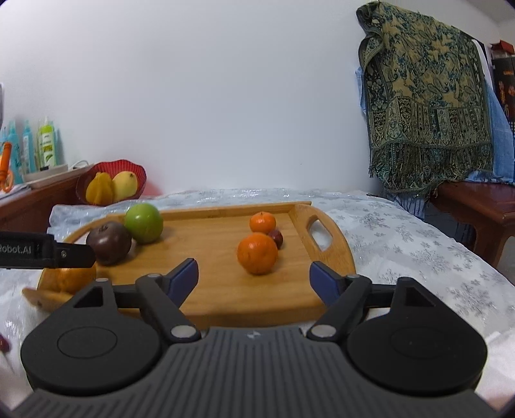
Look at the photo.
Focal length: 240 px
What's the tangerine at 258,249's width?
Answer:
Around 4.2 cm.
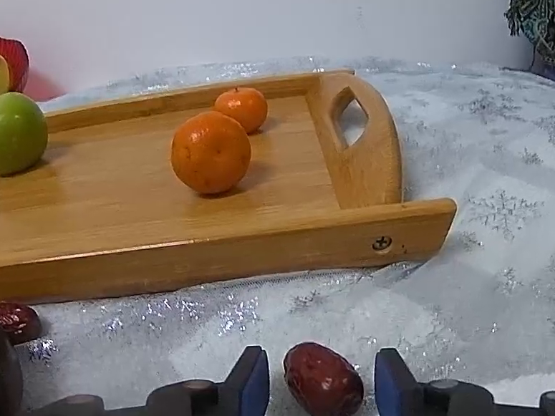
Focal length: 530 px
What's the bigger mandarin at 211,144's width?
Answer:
Around 4.2 cm.
